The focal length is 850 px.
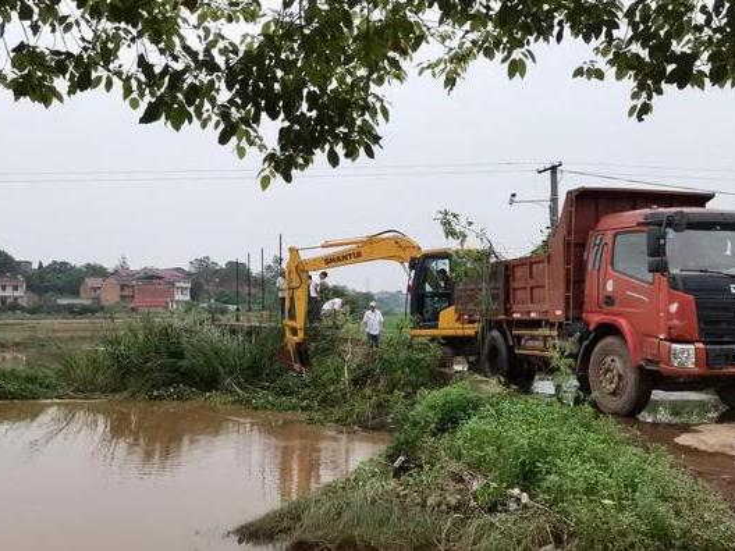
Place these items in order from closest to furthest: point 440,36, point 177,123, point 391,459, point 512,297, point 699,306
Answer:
point 177,123, point 440,36, point 391,459, point 699,306, point 512,297

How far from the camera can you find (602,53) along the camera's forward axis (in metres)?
5.42

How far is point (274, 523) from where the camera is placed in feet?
20.9

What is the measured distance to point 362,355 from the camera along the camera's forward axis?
569 inches

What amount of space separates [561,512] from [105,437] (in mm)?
7969

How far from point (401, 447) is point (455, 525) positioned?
181 centimetres

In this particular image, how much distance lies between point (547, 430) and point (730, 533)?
5.22ft

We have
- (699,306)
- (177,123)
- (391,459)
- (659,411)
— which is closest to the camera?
(177,123)

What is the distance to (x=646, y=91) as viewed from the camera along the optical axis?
198 inches

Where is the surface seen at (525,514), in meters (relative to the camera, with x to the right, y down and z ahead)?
(0.97, 1.47, 5.24)

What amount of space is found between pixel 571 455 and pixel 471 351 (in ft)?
32.4

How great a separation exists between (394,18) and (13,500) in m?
5.69

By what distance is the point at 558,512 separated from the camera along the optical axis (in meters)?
5.14

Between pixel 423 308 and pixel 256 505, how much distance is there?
368 inches

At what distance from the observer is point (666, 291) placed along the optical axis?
9.24 m

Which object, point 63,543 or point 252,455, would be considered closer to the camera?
point 63,543

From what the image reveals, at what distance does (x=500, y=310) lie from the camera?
13611 mm

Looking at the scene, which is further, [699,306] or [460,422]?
[699,306]

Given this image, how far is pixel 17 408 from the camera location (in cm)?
1443

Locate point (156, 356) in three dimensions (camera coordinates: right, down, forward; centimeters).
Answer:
(-394, 152, 1604)

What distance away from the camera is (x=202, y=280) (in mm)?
72964

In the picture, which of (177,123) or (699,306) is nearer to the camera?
(177,123)

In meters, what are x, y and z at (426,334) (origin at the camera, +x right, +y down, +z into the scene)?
(1.10, 1.10, 15.91)
